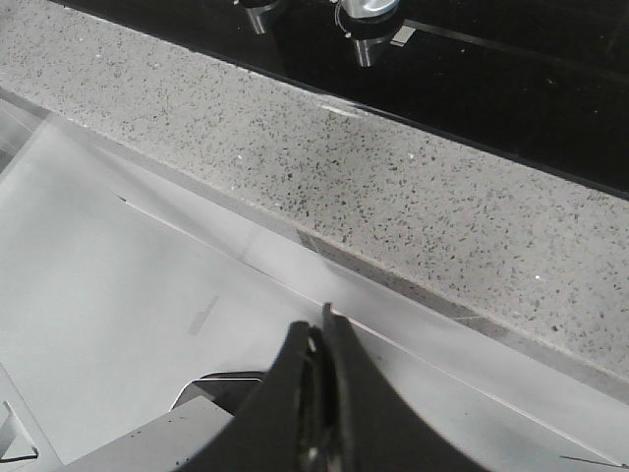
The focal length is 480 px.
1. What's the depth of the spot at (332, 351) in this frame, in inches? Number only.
3.7
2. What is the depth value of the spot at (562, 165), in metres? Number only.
0.258
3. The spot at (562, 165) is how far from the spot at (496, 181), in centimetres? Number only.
3.3
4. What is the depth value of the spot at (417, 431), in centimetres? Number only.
6.9
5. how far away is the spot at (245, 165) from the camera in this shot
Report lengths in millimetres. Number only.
307
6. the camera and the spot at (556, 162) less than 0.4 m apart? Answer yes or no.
Yes
